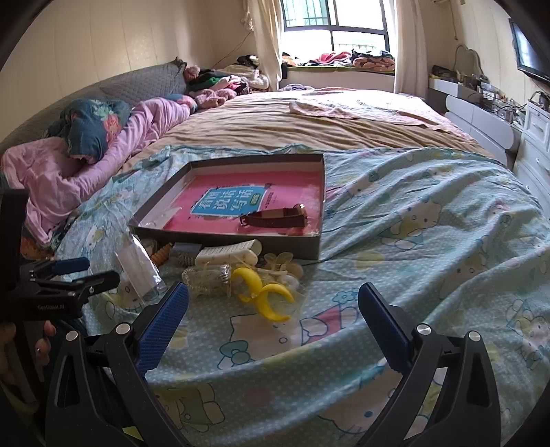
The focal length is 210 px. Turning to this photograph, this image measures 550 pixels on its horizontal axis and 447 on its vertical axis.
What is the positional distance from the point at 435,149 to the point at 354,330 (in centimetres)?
51.1

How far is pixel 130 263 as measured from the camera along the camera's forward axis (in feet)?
0.734

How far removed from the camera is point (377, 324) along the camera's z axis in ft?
0.272

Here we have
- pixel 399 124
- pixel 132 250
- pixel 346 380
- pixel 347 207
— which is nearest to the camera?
pixel 346 380

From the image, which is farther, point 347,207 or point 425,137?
point 425,137

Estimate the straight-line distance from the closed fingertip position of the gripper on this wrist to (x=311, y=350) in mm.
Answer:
66

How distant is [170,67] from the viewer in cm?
152.0

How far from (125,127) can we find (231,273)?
91.5 cm

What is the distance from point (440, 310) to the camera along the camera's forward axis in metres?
0.142

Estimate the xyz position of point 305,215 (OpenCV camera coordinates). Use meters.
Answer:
(0.040, -0.013, 0.259)

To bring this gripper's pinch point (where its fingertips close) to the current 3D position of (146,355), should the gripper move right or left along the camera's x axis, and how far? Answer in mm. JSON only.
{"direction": "left", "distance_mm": 51}

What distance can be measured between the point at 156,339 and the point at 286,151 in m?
0.462

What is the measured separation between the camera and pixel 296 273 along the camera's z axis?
0.216 meters

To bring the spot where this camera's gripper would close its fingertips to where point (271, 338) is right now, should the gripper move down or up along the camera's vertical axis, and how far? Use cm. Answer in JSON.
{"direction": "down", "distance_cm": 6.6}

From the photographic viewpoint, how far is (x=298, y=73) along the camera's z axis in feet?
7.359

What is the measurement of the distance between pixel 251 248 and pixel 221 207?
0.147m

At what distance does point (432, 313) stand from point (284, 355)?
143 mm

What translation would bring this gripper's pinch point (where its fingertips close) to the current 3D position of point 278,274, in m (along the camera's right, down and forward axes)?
(0.004, 0.011, 0.071)

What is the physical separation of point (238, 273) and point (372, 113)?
2.767 ft

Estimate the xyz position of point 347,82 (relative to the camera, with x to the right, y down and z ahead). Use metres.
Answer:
(0.952, -1.832, 2.126)

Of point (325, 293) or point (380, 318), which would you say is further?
point (325, 293)

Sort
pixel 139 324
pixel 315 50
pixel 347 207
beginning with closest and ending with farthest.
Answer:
pixel 139 324 < pixel 347 207 < pixel 315 50

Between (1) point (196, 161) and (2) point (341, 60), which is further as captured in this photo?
(2) point (341, 60)

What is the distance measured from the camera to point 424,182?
0.309m

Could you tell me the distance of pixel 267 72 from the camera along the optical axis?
203.8 cm

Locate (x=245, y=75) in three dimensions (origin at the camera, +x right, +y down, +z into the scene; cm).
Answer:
(-30.2, -167.4, 190.4)

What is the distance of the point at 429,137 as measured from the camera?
0.496 m
